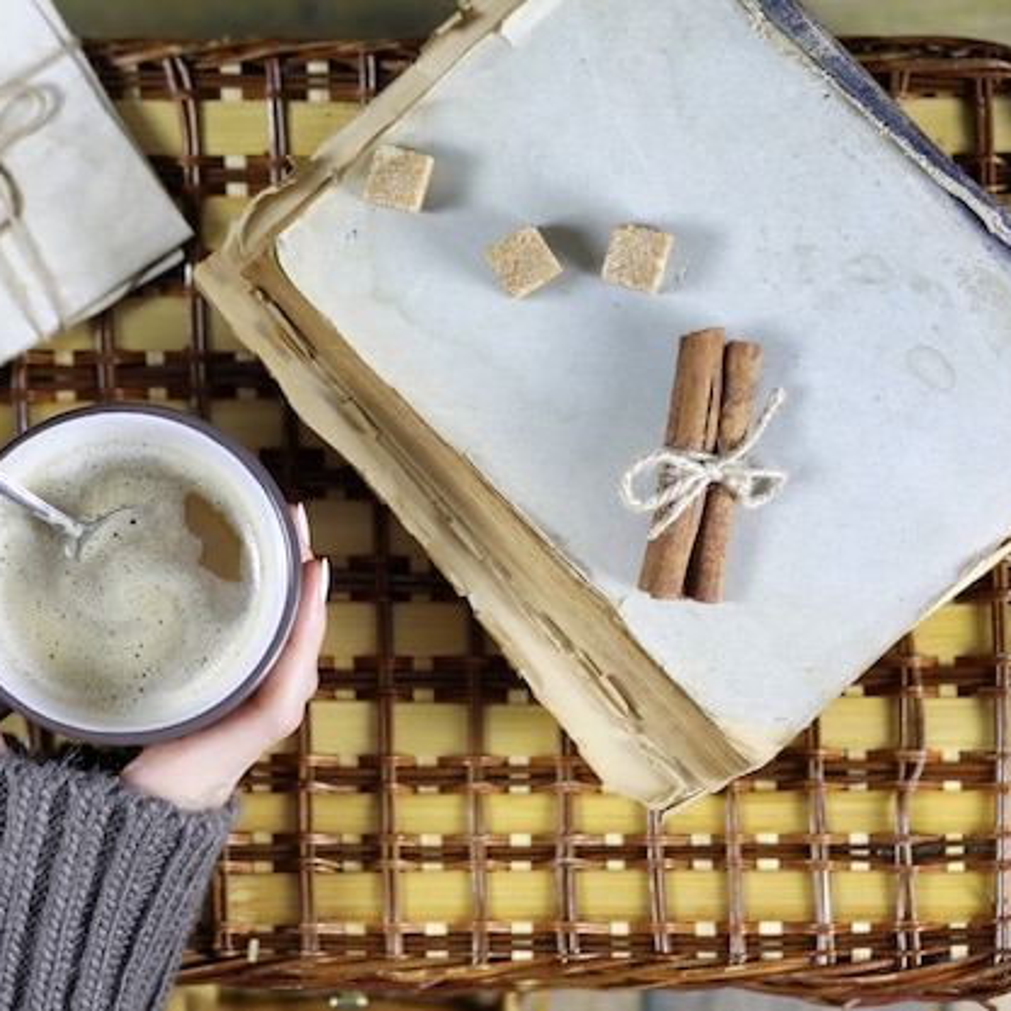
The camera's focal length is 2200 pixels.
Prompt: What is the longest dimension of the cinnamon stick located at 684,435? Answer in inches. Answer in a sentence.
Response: I'd put the cinnamon stick located at 684,435 at 3.1 inches.

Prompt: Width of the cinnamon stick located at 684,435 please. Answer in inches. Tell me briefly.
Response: About 0.5 inches.

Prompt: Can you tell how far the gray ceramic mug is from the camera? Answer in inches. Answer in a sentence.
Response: That's 26.2 inches.

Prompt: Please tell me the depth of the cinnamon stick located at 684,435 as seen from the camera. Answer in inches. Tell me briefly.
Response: About 24.8 inches from the camera.

